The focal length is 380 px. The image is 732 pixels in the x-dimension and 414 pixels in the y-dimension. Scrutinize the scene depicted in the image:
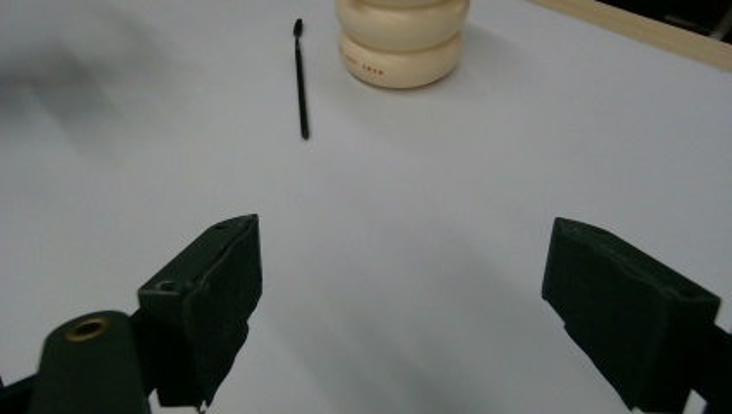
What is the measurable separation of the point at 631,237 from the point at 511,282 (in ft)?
0.246

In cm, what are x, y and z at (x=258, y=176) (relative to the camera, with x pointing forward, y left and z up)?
(25.1, 7.1, 2.1)

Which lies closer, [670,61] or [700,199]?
[700,199]

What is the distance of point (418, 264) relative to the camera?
0.205 meters

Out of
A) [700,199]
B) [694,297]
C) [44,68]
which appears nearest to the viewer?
[694,297]

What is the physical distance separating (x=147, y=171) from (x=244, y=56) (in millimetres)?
143

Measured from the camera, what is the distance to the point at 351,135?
0.268 meters

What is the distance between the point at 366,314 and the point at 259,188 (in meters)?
0.110

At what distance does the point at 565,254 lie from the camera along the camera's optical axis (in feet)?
0.293

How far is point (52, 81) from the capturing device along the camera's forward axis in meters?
0.332

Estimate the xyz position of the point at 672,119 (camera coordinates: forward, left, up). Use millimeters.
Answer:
(256, -212, 61)

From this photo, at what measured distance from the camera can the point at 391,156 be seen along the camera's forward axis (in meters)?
0.254

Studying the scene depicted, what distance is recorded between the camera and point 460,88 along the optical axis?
29.1 cm

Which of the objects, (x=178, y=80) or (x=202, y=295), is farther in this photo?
(x=178, y=80)

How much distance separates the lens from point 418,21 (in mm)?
254

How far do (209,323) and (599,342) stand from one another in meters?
0.080

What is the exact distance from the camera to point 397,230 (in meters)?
0.220

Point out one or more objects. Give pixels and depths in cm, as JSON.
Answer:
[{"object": "brush", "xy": [299, 80], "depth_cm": 30.7}, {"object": "holder", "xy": [401, 42], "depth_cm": 26.2}]
